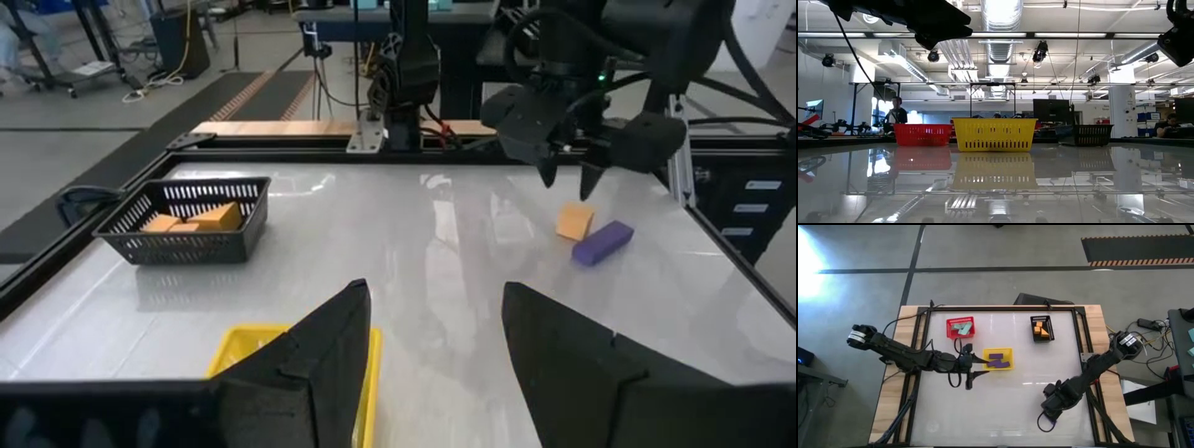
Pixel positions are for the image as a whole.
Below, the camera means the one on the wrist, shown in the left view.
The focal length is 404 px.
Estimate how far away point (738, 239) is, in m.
0.69
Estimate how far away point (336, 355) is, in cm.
7.0
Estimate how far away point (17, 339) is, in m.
0.38
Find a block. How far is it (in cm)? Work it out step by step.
Pixel: (572, 223)
Edge pixels: (557, 215), (590, 225)
Size in pixels = √((590 - 557)² + (225 - 215)²) = 34 px
Physical size ≈ 3.9 cm
Depth = focal length · physical size / size in pixels = 404 · 3.9 / 34 = 46.3 cm
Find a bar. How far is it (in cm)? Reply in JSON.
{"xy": [602, 243], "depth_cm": 45.6}
